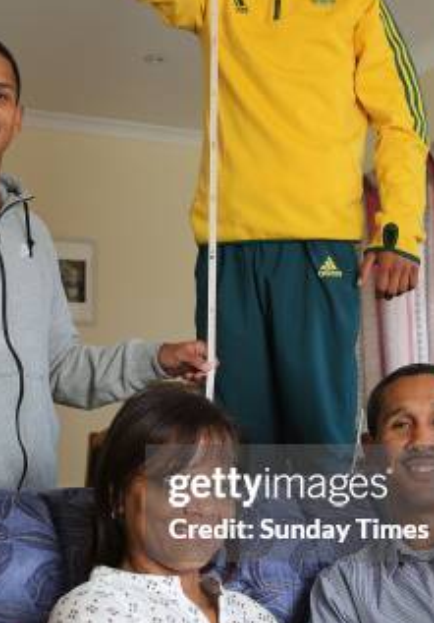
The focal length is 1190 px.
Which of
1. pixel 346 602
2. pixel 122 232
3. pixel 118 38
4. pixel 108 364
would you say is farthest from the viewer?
pixel 122 232

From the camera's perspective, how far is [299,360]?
2481 mm

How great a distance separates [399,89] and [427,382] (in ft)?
2.74

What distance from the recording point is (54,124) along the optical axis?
6464mm

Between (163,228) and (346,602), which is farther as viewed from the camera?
(163,228)

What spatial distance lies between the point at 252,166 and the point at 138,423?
1.03m

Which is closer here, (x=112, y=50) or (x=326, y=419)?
(x=326, y=419)

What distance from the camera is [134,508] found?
1643 millimetres

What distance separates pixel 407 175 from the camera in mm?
2538

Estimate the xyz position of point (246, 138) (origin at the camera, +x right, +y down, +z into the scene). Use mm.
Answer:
(64, -376, 2599)

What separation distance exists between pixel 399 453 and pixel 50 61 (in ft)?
13.4

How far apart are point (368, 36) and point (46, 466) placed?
120cm

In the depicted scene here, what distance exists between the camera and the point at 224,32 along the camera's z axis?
2.69 m

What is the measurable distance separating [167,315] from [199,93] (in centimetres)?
131

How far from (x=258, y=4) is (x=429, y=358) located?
3019mm

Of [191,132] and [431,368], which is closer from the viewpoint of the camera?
[431,368]

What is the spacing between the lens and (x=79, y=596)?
4.98ft

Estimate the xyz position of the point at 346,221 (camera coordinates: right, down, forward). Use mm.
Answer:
(277, -193, 2547)

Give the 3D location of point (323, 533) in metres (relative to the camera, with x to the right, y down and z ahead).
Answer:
(0.18, 0.38, 2.06)

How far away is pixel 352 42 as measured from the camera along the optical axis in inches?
104

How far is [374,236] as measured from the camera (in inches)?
98.9

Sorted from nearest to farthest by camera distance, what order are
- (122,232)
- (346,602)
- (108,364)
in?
(346,602) → (108,364) → (122,232)

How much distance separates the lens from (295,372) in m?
2.48
